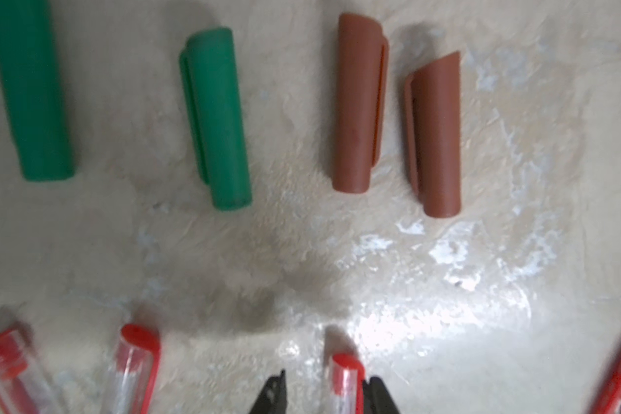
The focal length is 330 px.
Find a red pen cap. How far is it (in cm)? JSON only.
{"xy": [134, 366], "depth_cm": 10.2}
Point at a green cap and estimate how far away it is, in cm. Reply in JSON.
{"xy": [206, 60], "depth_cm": 7.9}
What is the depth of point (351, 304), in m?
0.107
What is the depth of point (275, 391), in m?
0.085
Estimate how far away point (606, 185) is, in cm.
10.8
